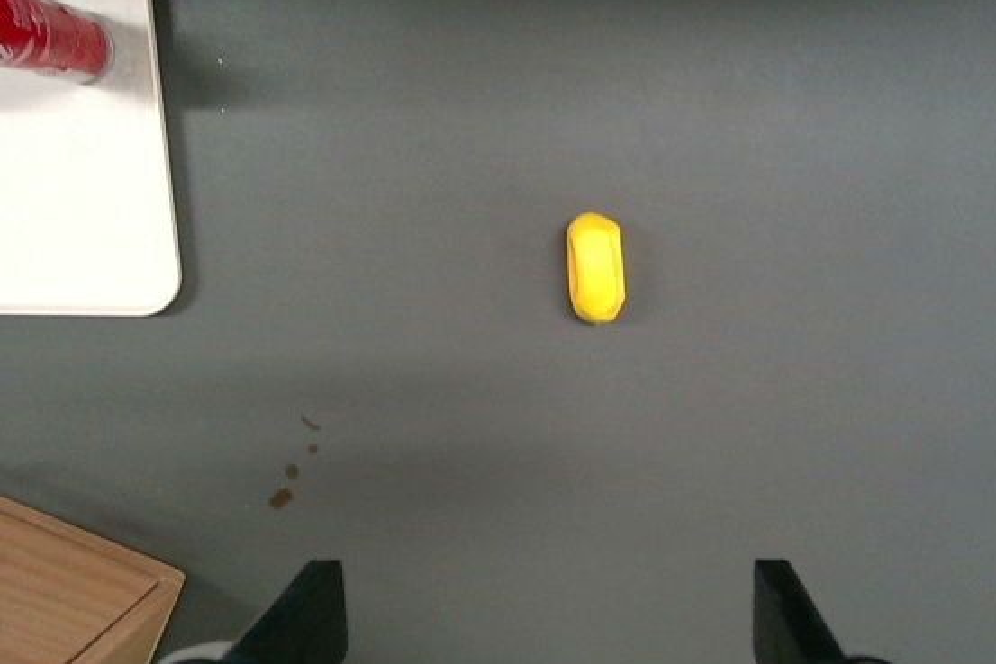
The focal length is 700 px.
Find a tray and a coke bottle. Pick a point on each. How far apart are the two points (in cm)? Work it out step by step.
Tray: pixel (90, 207), depth ≈ 53.3 cm
Coke bottle: pixel (51, 33), depth ≈ 45.2 cm
Offset across the image ≈ 10.5 cm
Depth offset = 53.3 - 45.2 = 8.1 cm
Straight-line distance = sqrt(offset across the image^2 + depth offset^2) = sqrt(10.5^2 + 8.1^2) = 13.3 cm
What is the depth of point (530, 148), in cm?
53.5
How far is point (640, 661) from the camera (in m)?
0.629
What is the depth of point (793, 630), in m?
0.108
